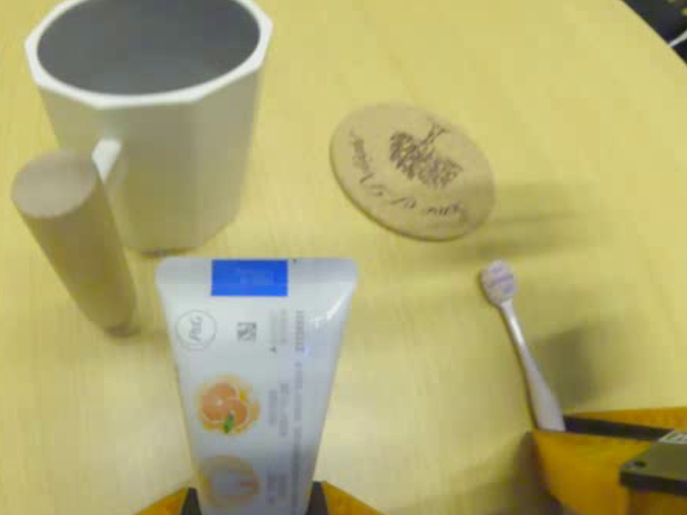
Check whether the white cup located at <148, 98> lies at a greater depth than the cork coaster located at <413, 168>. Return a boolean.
false
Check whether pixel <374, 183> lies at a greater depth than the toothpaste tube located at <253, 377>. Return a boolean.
true
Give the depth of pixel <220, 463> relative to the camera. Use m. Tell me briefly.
Pixel <220, 463> sits 0.097 meters from the camera.
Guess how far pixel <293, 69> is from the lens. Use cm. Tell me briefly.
In camera coordinates, pixel <293, 69> has a depth of 27.0 centimeters.
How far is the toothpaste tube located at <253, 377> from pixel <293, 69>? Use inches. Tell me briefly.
A string stretched from the toothpaste tube located at <253, 377> to pixel <293, 69> would measure 9.3 inches.
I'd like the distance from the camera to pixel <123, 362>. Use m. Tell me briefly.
The range from the camera to pixel <123, 362> is 0.169 meters.
